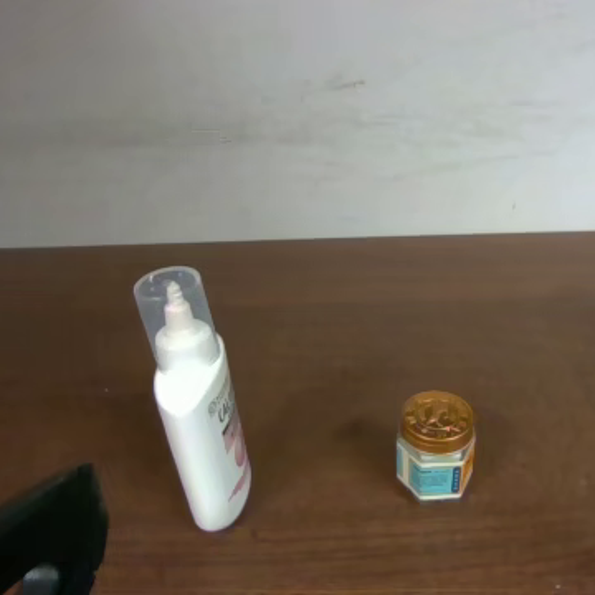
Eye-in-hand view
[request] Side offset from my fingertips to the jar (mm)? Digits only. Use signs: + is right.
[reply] 34
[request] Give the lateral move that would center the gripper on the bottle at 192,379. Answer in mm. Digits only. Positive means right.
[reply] -79
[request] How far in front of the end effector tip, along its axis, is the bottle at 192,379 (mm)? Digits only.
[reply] 128
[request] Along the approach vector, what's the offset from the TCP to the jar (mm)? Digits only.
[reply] 147
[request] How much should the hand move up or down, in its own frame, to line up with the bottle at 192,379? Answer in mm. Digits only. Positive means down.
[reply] 66
